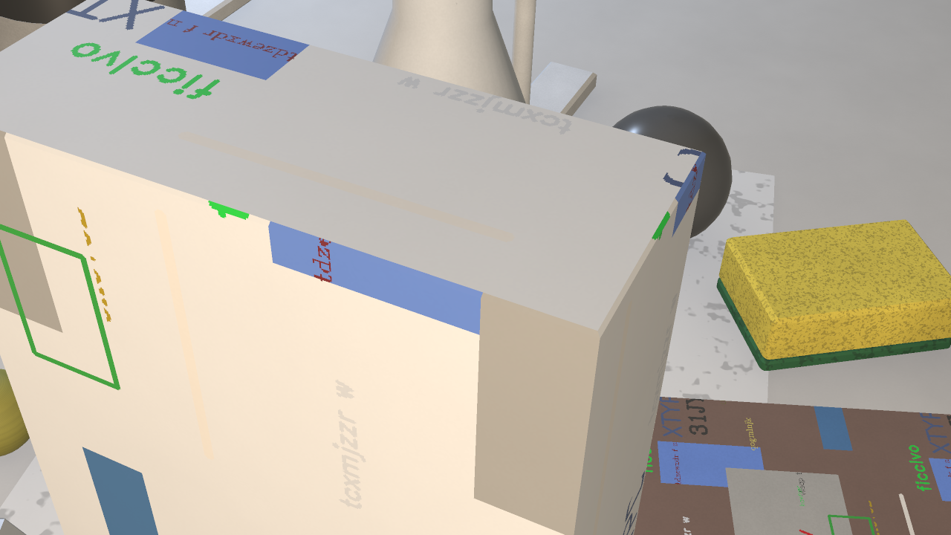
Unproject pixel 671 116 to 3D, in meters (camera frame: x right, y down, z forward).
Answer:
(0.091, -0.070, 0.512)

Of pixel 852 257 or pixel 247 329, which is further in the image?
pixel 852 257

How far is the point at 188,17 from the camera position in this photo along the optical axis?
0.886 feet

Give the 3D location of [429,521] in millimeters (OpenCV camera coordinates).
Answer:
(-10, 56, 244)

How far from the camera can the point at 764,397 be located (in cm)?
46.9

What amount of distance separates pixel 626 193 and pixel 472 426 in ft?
0.181

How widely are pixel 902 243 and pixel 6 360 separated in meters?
0.384

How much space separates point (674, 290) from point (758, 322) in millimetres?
243

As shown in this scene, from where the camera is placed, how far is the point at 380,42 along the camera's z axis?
0.357m

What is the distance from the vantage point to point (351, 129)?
234mm

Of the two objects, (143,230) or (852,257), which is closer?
(143,230)

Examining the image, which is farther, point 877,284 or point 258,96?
point 877,284

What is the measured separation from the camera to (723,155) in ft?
1.685

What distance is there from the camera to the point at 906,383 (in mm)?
479

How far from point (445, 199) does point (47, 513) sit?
10.77 inches

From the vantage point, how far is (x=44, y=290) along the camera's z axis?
0.848 ft

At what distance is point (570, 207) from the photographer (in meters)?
0.215

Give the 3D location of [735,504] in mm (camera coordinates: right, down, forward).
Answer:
(91, 83, 386)

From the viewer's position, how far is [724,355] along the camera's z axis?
488 millimetres

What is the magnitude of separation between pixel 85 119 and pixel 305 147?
0.049 metres

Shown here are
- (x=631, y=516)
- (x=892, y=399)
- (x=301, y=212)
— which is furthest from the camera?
(x=892, y=399)

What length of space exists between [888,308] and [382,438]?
0.307 metres

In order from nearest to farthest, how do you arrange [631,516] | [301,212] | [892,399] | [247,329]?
[301,212] → [247,329] → [631,516] → [892,399]
